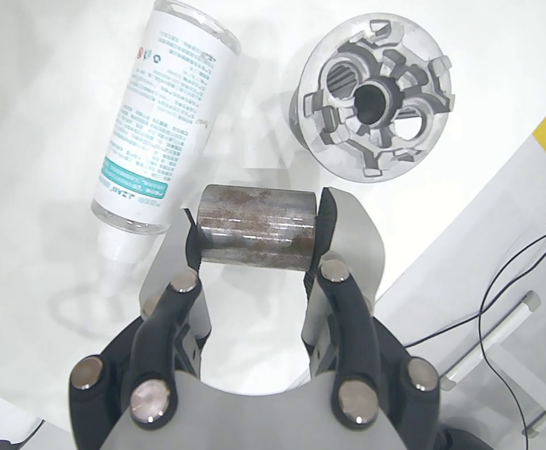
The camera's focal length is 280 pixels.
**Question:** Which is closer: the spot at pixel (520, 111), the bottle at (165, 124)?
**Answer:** bottle at (165, 124)

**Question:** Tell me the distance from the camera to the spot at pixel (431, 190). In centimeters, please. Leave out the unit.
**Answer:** 17.2

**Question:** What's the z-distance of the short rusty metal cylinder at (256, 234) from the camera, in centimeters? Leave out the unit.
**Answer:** 11.2

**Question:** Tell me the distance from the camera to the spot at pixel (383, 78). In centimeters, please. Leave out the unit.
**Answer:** 9.5

